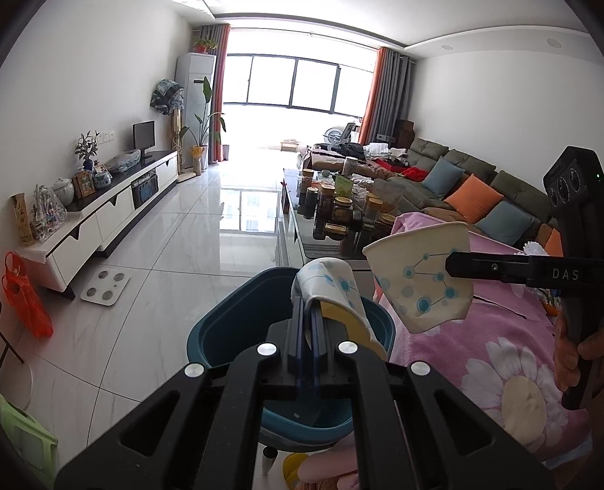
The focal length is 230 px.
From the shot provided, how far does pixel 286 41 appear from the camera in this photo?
2.876m

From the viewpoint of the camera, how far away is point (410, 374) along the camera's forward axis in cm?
6.3

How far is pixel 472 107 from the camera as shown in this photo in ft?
6.040

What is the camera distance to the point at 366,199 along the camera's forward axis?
1.114 metres

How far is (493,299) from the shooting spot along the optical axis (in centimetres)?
25.1

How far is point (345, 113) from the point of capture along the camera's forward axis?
14.233 ft

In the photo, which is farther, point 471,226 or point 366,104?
point 366,104

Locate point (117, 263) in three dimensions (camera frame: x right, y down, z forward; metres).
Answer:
(-1.241, 0.128, 1.211)

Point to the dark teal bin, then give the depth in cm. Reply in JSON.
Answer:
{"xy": [233, 325], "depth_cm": 25.8}

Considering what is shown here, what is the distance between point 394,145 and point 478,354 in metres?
3.719

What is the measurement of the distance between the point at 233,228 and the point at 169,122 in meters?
2.023

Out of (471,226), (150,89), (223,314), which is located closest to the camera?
(223,314)

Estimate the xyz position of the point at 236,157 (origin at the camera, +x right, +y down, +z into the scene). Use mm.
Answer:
(-1159, -1541, 3842)

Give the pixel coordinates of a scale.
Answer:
(106, 287)

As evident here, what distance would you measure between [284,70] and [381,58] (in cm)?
202.7

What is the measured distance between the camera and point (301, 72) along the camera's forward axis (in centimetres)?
379.5

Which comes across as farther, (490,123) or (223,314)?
(490,123)

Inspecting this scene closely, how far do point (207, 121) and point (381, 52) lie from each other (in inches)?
113.88

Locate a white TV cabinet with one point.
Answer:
(96, 222)

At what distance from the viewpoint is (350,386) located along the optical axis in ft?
0.217
